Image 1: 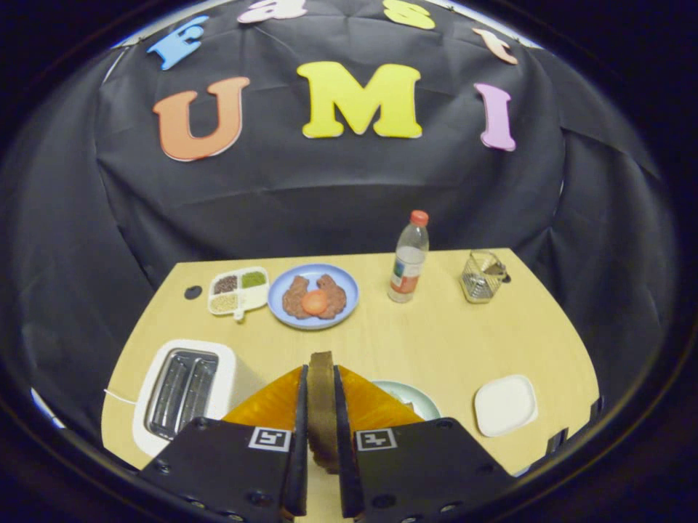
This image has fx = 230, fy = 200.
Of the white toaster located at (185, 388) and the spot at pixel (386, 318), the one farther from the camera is the spot at pixel (386, 318).
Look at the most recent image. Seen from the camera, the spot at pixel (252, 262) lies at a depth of 0.634 m.
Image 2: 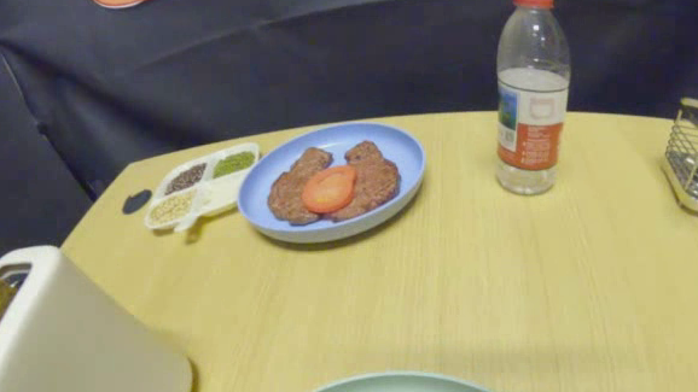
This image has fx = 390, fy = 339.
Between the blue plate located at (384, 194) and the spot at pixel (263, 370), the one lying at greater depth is the blue plate located at (384, 194).
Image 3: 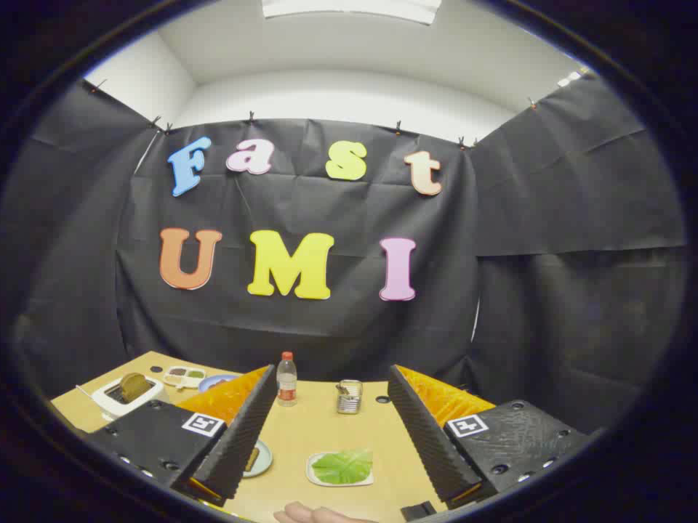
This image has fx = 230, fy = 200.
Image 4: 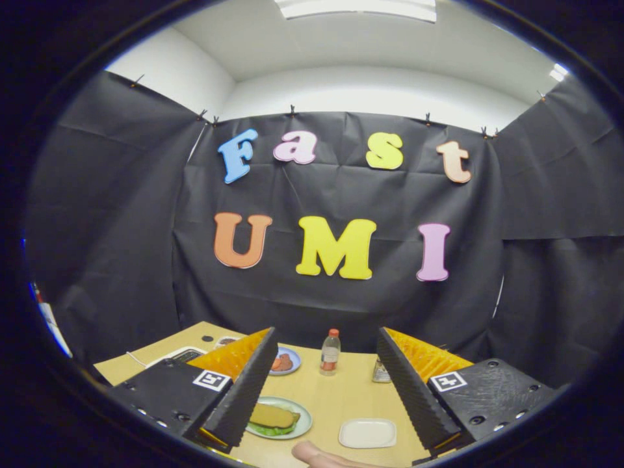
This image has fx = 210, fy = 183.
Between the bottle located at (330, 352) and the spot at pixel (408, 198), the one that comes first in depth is the bottle located at (330, 352).
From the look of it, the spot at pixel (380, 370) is 0.521 m from the camera.
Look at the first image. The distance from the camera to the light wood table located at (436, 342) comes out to 0.425 m.
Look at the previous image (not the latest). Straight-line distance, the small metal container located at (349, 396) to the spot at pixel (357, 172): 1.036 m.
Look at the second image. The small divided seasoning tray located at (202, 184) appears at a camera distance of 0.485 m.
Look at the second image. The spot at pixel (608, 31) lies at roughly 0.482 m from the camera.
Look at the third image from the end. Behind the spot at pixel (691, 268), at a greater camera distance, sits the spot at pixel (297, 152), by 0.248 m.
